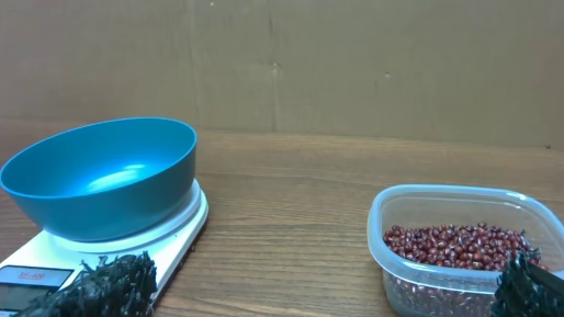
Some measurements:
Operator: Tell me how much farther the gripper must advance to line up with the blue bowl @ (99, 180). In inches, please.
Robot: 10.9 in
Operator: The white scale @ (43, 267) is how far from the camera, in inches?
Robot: 12.5 in
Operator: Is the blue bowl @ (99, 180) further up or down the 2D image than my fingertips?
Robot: up
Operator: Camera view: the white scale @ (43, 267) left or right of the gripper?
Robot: left
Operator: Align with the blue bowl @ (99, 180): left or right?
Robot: left
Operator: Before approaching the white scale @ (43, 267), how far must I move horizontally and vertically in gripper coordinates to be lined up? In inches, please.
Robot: 10.1 in to the left, then 6.3 in down
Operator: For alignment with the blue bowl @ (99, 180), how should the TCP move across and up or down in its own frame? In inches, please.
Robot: 10.4 in to the left, then 5.3 in down
